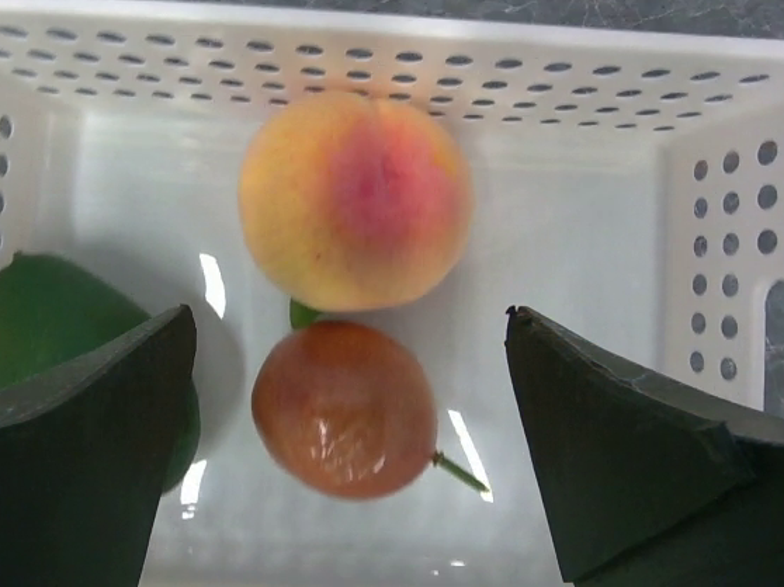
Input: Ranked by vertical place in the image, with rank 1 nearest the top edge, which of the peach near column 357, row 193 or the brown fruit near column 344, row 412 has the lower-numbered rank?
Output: the peach
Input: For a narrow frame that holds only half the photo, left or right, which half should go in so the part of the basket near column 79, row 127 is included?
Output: left
